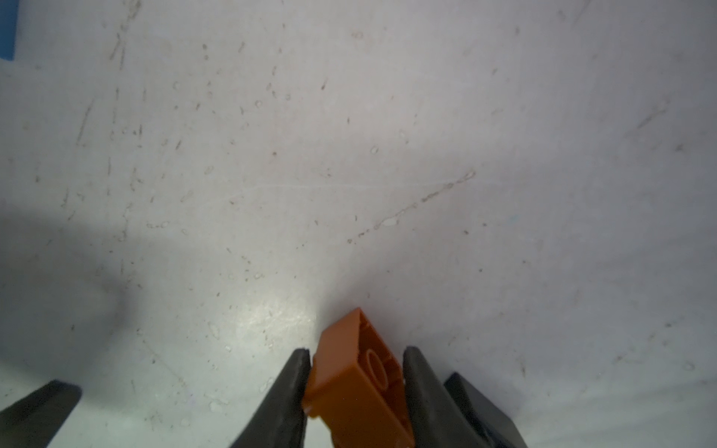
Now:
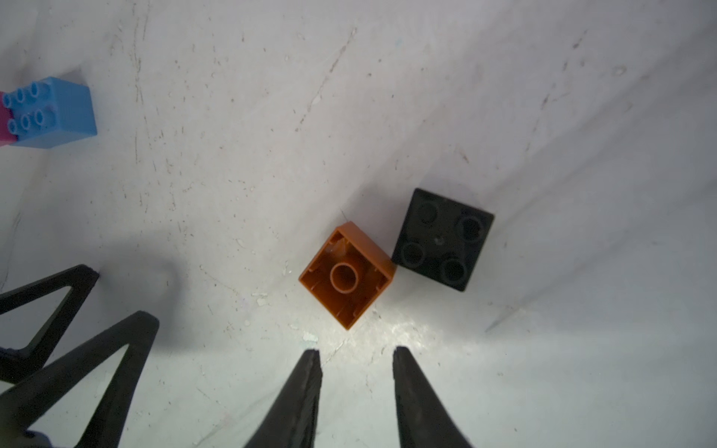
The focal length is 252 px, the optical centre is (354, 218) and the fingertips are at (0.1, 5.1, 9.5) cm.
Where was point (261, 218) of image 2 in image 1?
[256, 316]
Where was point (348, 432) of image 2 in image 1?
out of view
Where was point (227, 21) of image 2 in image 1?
[310, 48]
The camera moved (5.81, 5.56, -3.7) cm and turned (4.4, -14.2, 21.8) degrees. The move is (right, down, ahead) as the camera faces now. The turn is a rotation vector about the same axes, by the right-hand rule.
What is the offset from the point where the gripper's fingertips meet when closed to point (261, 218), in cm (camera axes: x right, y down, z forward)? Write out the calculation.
In image 1: (256, 316)
Lens distortion: small
Corrected for the turn = (256, 316) rotated by (-4.4, 14.2, -21.8) degrees = (365, 352)
Shift in y = 352 − 218 = 134 px
Pixels from centre = 352 − 218 = 134 px
Depth = (focal length × move down − pixels from centre × move ahead) / shift = (252 × 5.56 − 134 × (-3.7)) / 134 = (1401.12 − (-495.8)) / 134 = 1896.92 / 134 = 14.2 cm
Right of the camera = (x − centre x) × depth / focal length = (261 − 354) × 14.2 / 252 = -5.2 cm
Down from the camera = (y − centre y) × depth / focal length = (218 − 218) × 14.2 / 252 = 0.0 cm
From the fingertips = (right, down, depth) − fingertips = (-5.2, 0.0, 14.2) − (0.1, 5.1, 9.5) = (-5.3, -5.1, 4.7) cm
Between the fingers? no
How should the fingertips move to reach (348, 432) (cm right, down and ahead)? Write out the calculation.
In image 1: out of view, so can't triangulate
Depth by eye ≈ 14.7 cm
Right of the camera ≈ -0.3 cm
Down from the camera ≈ 11.6 cm
From the fingertips = (right, down, depth) − fingertips = (-0.3, 11.6, 14.7) − (0.1, 5.1, 9.5) = (-0.4, 6.5, 5.2) cm
Between the fingers? no
